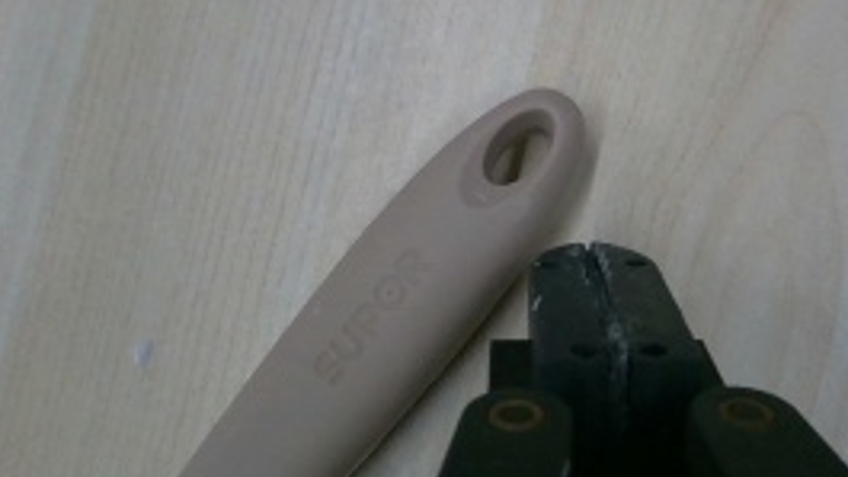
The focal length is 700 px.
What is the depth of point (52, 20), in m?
0.131
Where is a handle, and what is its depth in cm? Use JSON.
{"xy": [398, 334], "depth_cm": 12.0}
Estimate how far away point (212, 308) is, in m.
0.127
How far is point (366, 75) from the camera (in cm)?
12.8
